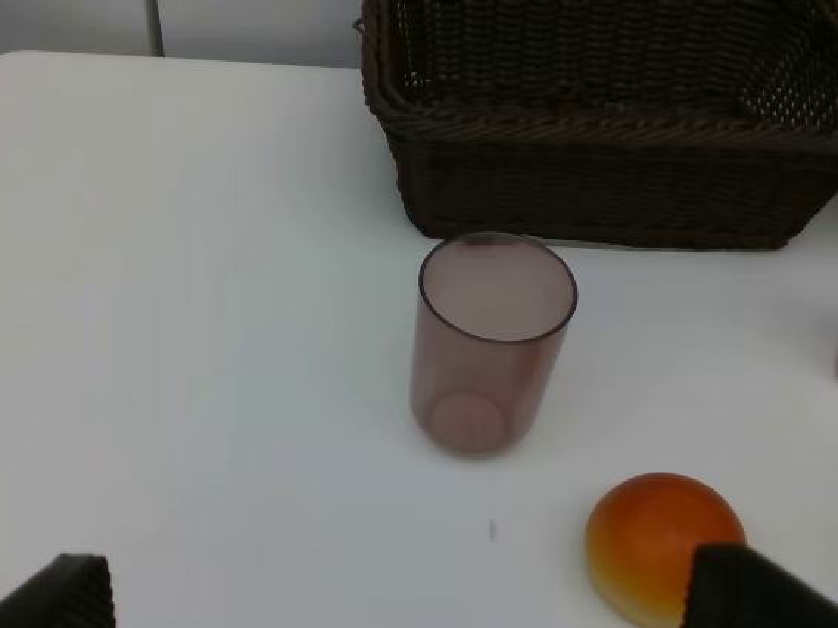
1. Moving the red-orange round fruit at pixel 647,527 toward the cup: is that a move to the left or to the right in this view?
Left.
2. In the photo, is the cup right or left of the dark basket at pixel 666,124?
Left.
3. Quick check: is the cup less than 20 centimetres wide? Write 1 for yes and 0 for no.
1
4. As seen in the frame, should the cup be carried up or down to reach the dark basket at pixel 666,124?
Up.
5. To get the red-orange round fruit at pixel 647,527 onto the cup, is the required image direction down or up?
Up.
